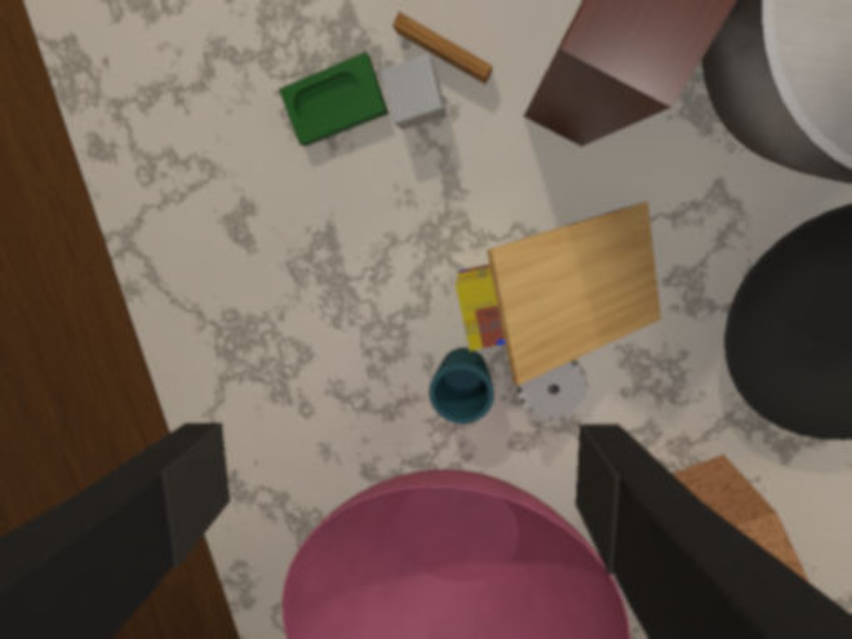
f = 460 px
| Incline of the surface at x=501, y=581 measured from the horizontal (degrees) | 45° |
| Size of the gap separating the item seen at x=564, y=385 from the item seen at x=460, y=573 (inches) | 2 in |
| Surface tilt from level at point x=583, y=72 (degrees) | 90° |
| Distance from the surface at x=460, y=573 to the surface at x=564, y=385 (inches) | 8 in |
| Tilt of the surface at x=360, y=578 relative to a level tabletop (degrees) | 52° |
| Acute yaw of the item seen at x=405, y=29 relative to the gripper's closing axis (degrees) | 30° |
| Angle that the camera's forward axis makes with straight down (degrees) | 17° |
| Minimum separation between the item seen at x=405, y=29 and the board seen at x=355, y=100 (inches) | 1 in |
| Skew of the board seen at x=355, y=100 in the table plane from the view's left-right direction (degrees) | 19° |
